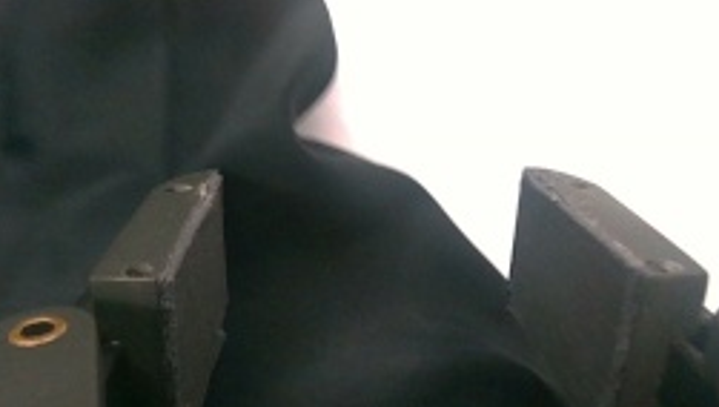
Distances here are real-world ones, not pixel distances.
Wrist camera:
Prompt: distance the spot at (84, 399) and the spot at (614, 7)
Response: about 151 millimeters

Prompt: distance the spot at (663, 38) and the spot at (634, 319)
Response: about 103 millimeters

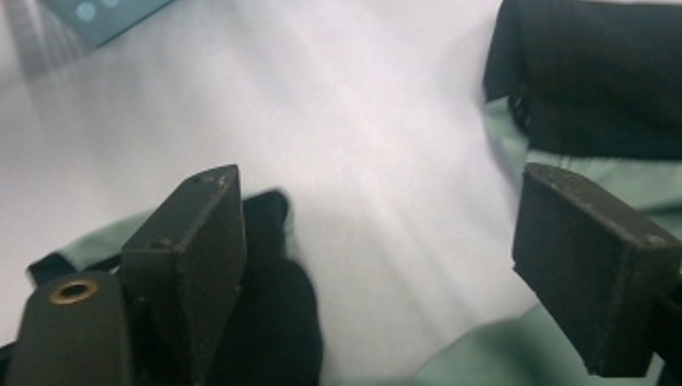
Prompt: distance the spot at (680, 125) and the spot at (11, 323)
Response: about 276 millimeters

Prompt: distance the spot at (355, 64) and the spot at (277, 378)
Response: about 143 millimeters

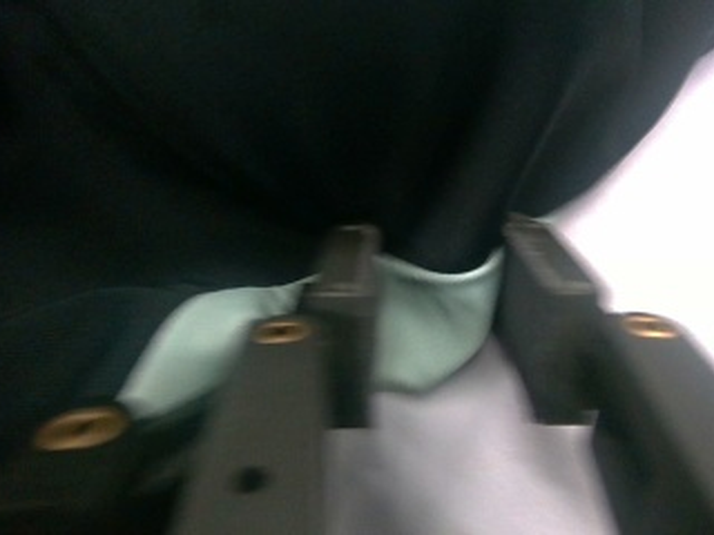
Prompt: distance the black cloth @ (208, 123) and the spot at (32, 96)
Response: about 33 millimeters

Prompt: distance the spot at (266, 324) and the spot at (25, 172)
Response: about 62 millimeters

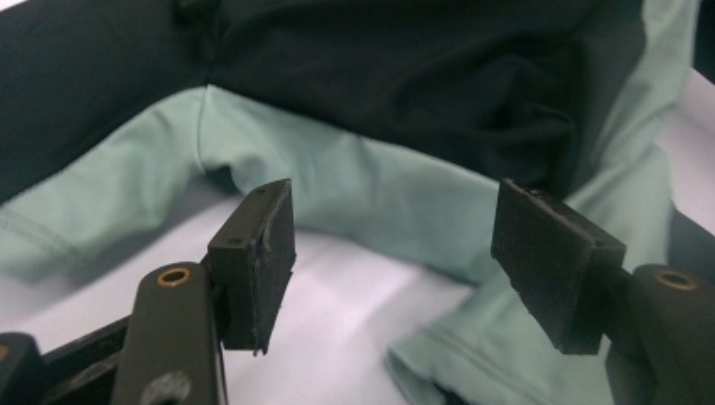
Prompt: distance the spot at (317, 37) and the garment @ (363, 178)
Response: about 68 millimeters

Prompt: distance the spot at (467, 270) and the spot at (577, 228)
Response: about 93 millimeters

